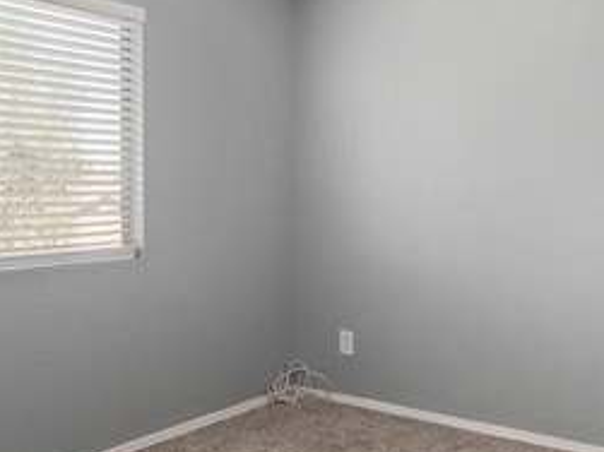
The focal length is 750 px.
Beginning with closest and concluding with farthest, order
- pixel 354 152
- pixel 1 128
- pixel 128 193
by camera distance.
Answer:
pixel 1 128, pixel 128 193, pixel 354 152

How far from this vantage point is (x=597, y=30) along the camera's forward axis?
11.3ft

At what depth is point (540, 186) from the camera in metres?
3.65

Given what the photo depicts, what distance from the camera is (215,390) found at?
3.97m

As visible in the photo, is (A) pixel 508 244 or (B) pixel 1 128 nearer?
(B) pixel 1 128

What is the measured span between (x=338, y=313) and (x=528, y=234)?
1194 millimetres

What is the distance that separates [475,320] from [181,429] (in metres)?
1.57

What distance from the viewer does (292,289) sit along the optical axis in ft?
14.7

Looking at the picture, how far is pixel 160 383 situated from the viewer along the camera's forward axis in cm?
364

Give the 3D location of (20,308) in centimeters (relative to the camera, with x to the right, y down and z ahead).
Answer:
(-114, 33, 300)

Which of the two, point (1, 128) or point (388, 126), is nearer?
point (1, 128)

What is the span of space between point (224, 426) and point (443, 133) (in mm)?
1877

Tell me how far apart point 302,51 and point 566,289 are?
1.98 m

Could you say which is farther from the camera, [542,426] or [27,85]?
[542,426]

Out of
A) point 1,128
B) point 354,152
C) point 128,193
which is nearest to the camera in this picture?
point 1,128

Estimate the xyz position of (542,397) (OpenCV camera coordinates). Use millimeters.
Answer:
(1137, 814, 3688)

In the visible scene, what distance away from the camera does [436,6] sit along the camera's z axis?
3.90m

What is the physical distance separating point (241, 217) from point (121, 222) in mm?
809

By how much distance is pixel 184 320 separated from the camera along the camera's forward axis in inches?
148

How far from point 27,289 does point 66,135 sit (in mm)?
677

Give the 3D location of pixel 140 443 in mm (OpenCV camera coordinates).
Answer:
(-759, 1012, 3525)

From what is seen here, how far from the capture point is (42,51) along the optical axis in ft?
10.1

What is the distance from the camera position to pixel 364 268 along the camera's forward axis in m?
4.24
